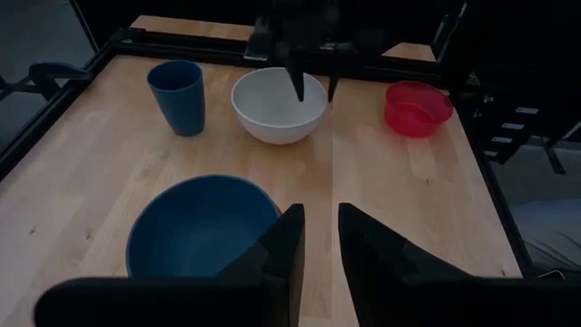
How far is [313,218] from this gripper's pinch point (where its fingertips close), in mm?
314

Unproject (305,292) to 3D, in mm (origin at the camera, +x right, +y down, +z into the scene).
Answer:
(15, 150, 352)

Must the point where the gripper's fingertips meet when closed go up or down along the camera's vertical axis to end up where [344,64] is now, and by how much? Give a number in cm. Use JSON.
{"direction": "up", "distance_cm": 16.4}

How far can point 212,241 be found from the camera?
1.155ft

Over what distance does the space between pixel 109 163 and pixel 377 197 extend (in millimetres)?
420

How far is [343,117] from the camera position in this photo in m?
0.566

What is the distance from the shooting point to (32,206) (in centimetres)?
40.3

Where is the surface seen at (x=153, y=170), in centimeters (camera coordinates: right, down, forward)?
(-21.6, 0.6, 45.6)

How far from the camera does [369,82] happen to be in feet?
2.139

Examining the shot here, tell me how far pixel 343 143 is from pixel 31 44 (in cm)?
289.1

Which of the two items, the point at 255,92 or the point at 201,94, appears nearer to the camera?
the point at 201,94

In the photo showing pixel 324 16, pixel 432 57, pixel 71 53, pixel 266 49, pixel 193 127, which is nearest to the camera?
pixel 324 16

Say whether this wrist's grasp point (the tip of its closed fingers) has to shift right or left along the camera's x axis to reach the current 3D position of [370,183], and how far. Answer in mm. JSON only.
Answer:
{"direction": "right", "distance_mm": 113}

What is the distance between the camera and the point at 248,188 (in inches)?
13.19

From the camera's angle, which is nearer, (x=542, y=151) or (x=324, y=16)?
(x=324, y=16)

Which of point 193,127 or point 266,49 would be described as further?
point 193,127

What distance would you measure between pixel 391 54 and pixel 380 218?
483 mm

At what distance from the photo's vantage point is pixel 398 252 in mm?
68

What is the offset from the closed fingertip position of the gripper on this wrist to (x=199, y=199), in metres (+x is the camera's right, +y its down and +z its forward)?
(-0.120, 0.019, 0.236)

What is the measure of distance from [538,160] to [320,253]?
182.9 centimetres

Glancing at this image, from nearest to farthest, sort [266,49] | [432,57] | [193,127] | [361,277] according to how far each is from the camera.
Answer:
[361,277] → [266,49] → [193,127] → [432,57]

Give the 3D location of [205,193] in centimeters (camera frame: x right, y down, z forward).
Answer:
(-10.2, 3.2, 34.5)

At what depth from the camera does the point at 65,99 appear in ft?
1.751

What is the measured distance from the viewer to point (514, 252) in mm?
401

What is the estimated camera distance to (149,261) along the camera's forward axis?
29.7 cm

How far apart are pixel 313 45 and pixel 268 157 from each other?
194 mm

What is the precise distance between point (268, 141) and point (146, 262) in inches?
9.69
